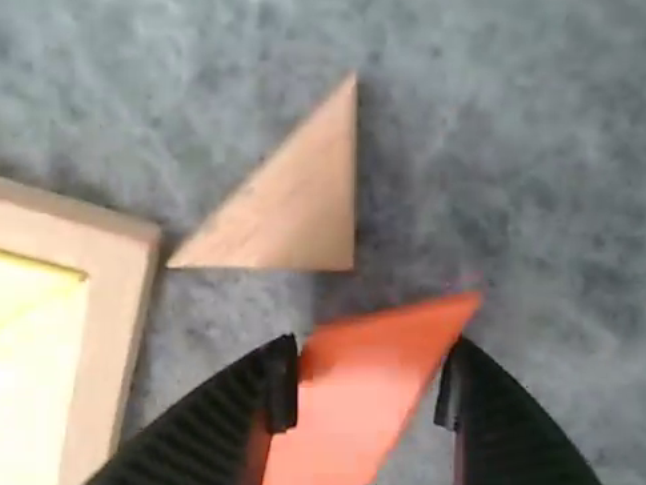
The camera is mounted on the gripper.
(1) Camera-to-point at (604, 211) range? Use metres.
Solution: It's 0.109 m away.
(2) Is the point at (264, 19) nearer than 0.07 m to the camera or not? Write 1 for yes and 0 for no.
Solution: 0
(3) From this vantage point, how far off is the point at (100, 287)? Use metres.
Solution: The point at (100, 287) sits about 0.112 m away.
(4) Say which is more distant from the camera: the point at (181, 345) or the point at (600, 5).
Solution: The point at (181, 345) is farther.
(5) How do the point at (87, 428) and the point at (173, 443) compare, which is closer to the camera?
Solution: The point at (173, 443) is closest.
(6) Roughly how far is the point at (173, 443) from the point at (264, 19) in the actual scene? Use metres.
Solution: 0.068 m
